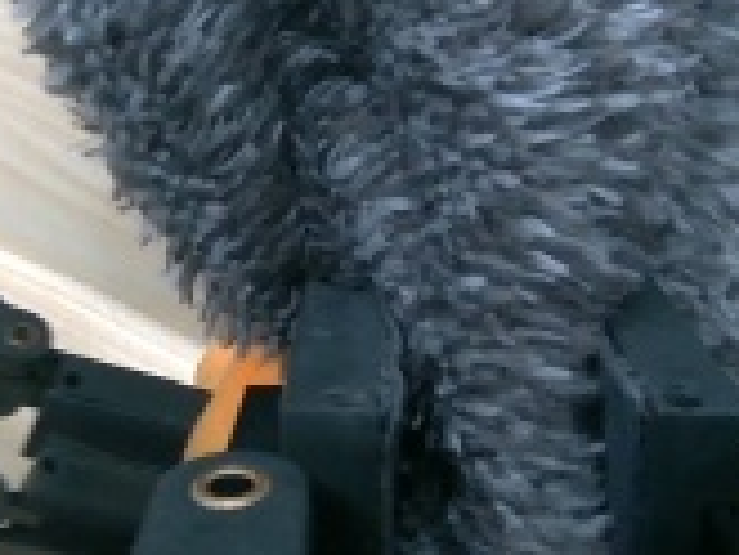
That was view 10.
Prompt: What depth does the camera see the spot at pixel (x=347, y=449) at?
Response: 77 mm.

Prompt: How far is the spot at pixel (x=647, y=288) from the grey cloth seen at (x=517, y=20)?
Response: 29 mm.

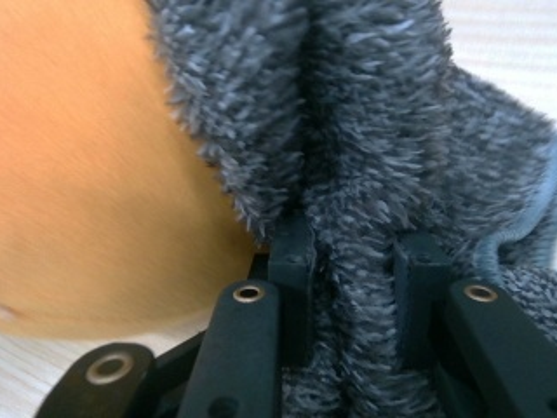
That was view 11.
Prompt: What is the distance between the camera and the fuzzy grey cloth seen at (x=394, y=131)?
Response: 81 mm.

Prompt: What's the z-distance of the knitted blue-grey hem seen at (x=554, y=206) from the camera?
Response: 99 mm.

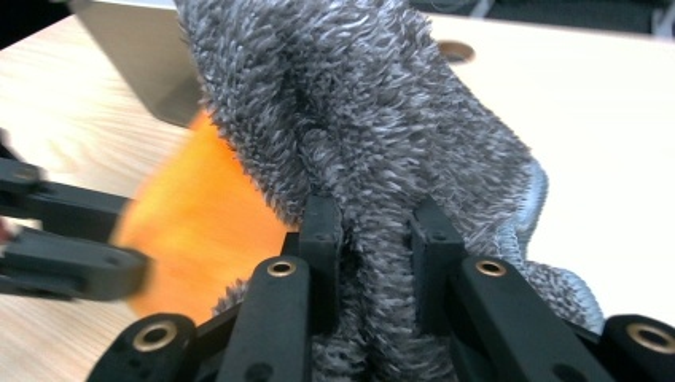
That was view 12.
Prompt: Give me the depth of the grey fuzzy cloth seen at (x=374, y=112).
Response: 87 mm.

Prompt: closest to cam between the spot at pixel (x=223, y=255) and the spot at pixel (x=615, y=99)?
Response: The spot at pixel (x=223, y=255).

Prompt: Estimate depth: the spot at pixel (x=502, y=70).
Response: 337 mm.

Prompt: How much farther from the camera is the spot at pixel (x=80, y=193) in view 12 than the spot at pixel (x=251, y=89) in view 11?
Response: 35 mm.

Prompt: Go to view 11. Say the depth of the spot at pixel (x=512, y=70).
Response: 146 mm.

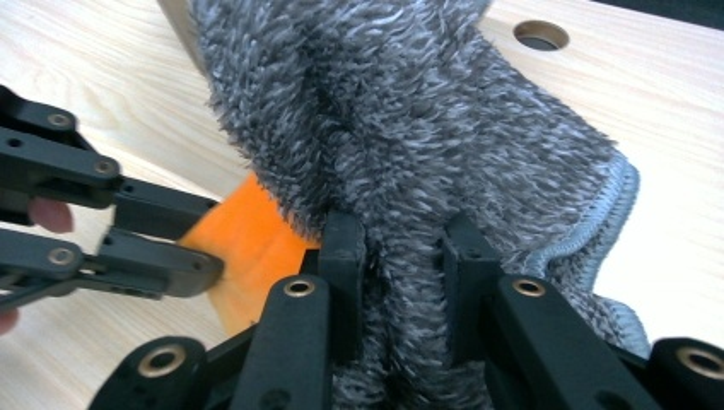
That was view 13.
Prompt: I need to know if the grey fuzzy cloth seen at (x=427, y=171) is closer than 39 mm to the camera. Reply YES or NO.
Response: NO.

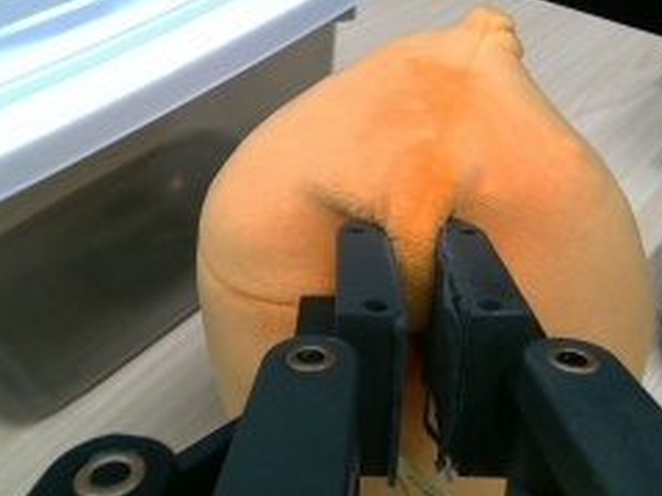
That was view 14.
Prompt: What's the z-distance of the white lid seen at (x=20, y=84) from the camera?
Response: 186 mm.

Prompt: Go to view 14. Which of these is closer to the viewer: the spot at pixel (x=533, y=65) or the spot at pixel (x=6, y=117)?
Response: The spot at pixel (x=6, y=117).

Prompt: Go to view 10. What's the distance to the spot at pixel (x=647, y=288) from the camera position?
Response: 95 mm.

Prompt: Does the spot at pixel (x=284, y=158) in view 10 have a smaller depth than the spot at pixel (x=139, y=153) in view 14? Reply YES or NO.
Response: YES.

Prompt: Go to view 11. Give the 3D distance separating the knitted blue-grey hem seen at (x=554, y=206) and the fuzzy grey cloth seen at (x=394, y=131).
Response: 57 mm.

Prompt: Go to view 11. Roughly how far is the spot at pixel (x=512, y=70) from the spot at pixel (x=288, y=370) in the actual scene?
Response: 146 mm.

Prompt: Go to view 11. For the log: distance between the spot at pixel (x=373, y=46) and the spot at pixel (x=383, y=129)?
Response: 17 mm.

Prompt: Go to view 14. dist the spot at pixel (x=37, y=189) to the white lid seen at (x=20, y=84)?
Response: 32 mm.

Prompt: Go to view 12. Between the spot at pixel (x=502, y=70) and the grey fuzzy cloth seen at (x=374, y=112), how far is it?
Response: 308 mm.

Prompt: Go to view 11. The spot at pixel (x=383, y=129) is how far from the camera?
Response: 81 mm.

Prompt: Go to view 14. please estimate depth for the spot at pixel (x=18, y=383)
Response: 233 mm.

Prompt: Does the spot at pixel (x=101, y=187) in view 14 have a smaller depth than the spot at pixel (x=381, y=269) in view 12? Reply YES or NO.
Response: NO.

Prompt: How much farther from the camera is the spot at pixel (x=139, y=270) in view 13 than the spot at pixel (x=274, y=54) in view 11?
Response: 47 mm.

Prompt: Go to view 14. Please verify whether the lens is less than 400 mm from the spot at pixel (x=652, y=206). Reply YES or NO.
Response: YES.

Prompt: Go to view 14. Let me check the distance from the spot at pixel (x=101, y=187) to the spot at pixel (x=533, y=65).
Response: 342 mm.

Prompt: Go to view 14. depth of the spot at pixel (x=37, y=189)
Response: 190 mm.

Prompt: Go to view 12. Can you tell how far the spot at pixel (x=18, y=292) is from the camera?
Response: 111 mm.

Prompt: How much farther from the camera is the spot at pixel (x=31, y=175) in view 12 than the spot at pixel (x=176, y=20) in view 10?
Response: 38 mm.

